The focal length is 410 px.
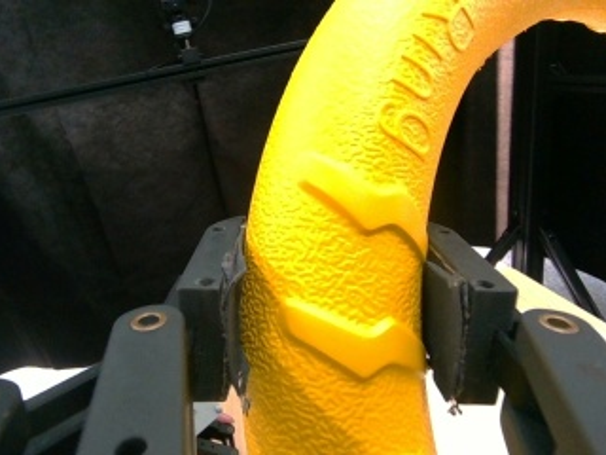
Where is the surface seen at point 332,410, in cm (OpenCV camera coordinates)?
(0.6, 3.5, 7.8)

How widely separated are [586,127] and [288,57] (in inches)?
35.48

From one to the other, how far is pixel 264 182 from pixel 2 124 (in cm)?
121.4

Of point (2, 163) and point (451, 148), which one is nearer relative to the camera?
point (2, 163)

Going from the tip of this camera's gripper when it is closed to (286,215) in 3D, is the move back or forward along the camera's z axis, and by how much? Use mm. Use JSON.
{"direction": "back", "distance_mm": 31}

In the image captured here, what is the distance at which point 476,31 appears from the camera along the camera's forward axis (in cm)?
8.8

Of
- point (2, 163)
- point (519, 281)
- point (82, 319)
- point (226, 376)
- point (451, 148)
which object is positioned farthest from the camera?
point (451, 148)

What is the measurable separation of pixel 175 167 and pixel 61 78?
36.1 centimetres

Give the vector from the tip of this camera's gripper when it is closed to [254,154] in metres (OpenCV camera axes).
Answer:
(-0.157, -0.236, 1.172)

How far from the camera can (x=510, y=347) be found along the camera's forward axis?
0.239ft

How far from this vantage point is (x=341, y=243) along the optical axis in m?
0.079

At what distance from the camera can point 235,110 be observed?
4.005 feet

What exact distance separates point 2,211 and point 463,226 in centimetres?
150.7

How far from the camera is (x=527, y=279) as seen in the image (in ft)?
2.122

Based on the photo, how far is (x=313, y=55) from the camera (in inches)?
3.43

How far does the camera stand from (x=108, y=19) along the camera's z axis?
1.006 m

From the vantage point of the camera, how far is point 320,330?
77mm

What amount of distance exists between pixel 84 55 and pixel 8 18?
17.2 centimetres

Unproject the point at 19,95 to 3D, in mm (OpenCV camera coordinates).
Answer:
(-702, -327, 993)

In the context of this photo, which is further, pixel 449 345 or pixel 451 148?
pixel 451 148

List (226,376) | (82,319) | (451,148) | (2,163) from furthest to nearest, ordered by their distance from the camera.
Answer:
(451,148)
(82,319)
(2,163)
(226,376)

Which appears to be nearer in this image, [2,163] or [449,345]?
[449,345]

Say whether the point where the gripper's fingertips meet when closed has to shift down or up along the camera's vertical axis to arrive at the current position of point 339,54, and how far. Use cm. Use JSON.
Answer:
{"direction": "up", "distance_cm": 4.4}

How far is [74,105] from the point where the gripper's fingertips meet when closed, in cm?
116.3

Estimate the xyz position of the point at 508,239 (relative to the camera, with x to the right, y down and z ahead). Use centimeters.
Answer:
(74.5, 4.5, 150.7)

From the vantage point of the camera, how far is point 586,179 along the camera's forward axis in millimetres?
1283

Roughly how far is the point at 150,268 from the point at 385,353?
130.2 centimetres
